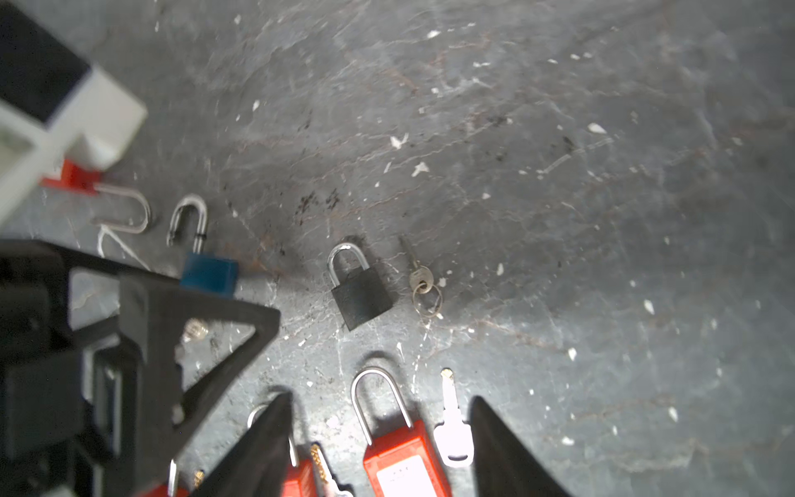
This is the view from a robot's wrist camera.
### Answer down or up: on screen, which way is the small black padlock at pixel column 359, row 292 from the white-headed key at pixel column 451, row 434?
Up

### Is the white-headed key at pixel column 451, row 434 currently positioned left of the claw? (yes/no)
No

### For avoiding the red plastic-bodied padlock at pixel column 404, row 465, which lateral direction is correct for the gripper?
Left

### Vertically in the image, from the small black padlock at pixel column 359, row 292 to the red plastic-bodied padlock at pixel column 404, row 465: up or down?
Down

### Do your fingertips sit right of the small black padlock at pixel column 359, row 292? (yes/no)
Yes

